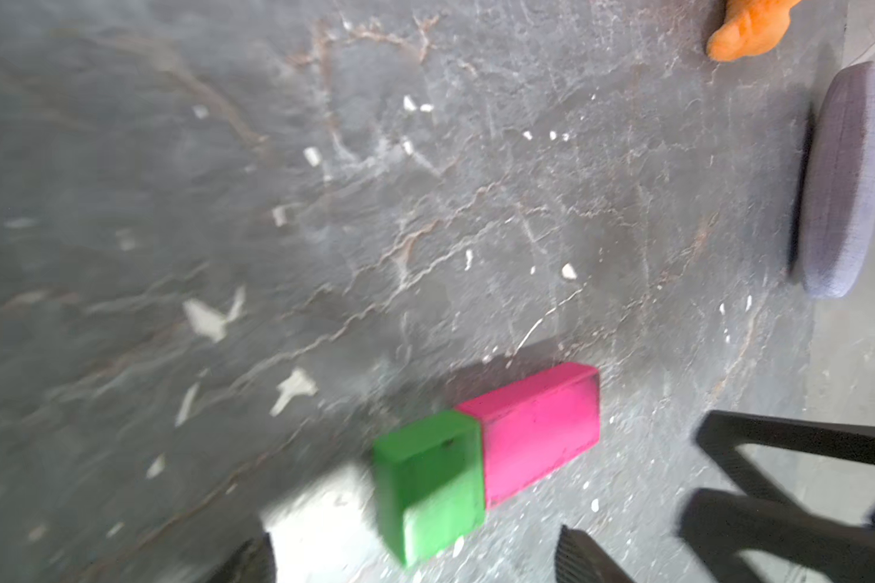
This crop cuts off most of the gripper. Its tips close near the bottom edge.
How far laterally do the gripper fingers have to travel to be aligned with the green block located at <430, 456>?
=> right: 0.4 cm
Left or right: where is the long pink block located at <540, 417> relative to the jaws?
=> right
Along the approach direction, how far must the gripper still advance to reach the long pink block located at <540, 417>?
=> around 4.1 cm
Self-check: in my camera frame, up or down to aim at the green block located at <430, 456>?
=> up
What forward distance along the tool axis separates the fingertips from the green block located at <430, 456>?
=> around 1.7 cm
